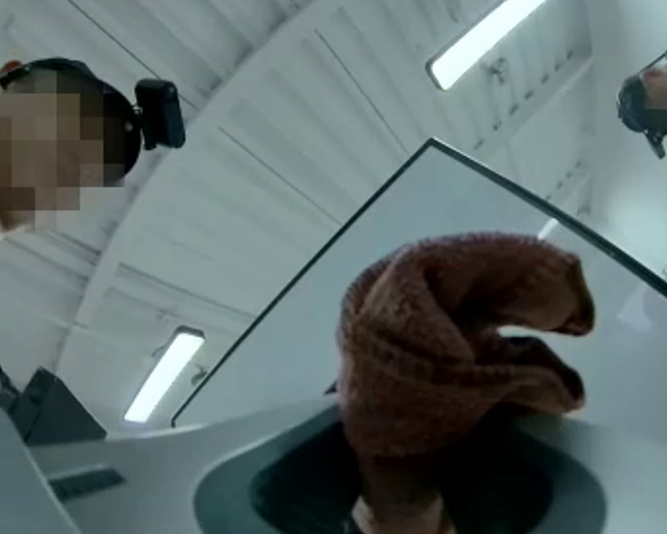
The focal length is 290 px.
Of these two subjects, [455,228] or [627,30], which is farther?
[627,30]

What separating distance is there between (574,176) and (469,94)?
7.926 feet

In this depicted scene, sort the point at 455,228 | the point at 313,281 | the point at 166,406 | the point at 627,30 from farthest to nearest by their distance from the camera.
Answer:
the point at 166,406 → the point at 627,30 → the point at 313,281 → the point at 455,228

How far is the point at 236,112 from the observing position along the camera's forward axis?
4.679 ft

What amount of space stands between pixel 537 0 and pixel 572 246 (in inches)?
72.70

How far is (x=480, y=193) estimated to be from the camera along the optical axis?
19.56 inches

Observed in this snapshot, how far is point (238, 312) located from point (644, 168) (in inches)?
166.60

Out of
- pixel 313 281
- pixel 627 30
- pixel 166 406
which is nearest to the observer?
pixel 313 281

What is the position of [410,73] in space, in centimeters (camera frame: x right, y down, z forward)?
(43.2, -120.4, 156.5)

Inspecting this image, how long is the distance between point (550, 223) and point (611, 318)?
0.178 metres

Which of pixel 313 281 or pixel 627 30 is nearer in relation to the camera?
pixel 313 281

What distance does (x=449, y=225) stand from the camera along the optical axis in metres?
0.521

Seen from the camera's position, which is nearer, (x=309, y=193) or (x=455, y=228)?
(x=455, y=228)

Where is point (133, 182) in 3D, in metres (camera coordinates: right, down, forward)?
(-1.080, -0.420, 1.462)

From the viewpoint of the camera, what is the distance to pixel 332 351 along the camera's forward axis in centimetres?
59.7

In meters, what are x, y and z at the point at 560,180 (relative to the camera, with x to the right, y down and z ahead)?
(2.790, -1.066, 2.883)

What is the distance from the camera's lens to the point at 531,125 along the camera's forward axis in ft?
6.346

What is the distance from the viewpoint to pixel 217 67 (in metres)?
1.254

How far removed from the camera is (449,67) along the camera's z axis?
123.9 cm

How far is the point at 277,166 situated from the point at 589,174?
3.894m

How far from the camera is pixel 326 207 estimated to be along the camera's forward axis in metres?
2.012

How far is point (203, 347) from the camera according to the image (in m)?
2.407

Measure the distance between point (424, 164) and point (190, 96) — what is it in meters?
1.288
